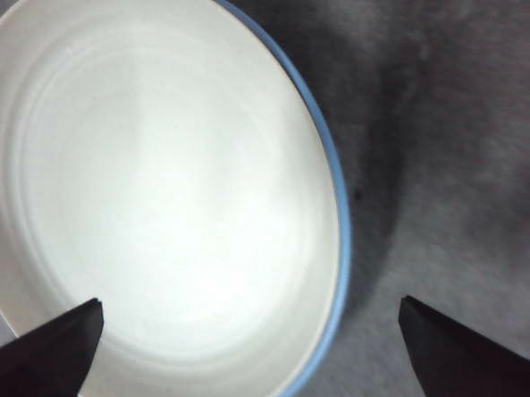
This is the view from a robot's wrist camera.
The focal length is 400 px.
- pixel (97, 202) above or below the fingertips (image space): above
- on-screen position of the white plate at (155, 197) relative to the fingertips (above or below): above
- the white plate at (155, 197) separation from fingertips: 10.3 cm
